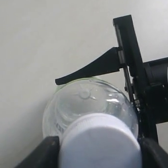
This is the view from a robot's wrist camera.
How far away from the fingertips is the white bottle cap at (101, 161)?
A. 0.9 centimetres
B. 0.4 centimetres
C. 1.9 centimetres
C.
